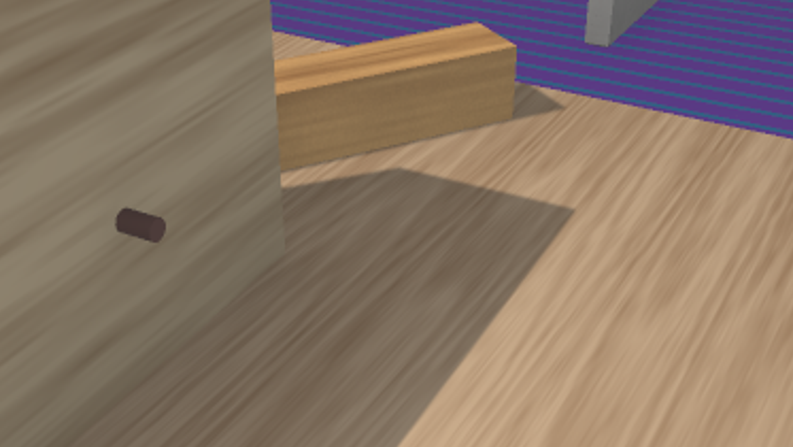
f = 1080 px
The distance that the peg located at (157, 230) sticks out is 0.7 centimetres.
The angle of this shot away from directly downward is 59°.
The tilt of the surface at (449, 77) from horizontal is 90°.
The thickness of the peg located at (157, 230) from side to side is 0.4 centimetres.
